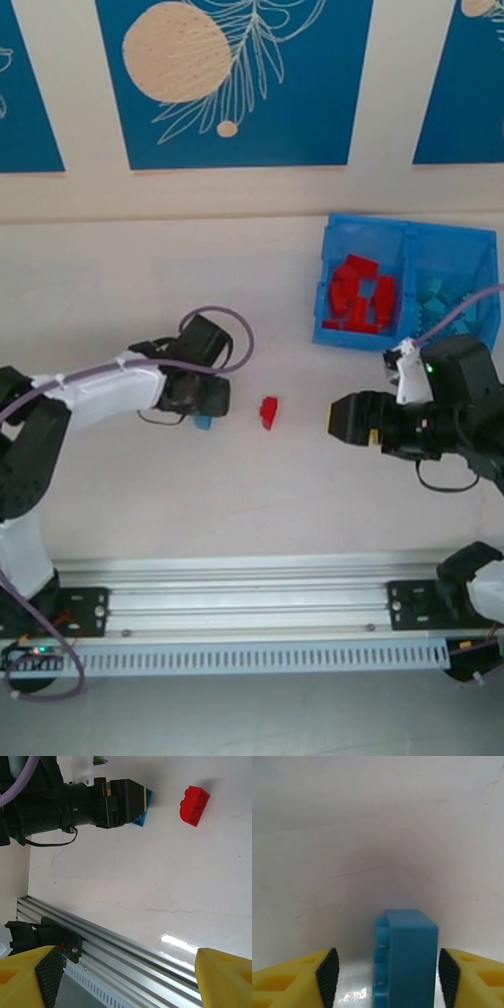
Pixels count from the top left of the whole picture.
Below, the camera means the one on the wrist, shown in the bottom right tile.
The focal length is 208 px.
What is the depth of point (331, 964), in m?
0.085
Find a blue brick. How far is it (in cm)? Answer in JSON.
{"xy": [405, 961], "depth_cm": 8.4}
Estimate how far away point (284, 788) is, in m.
0.103
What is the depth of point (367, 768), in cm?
10.5
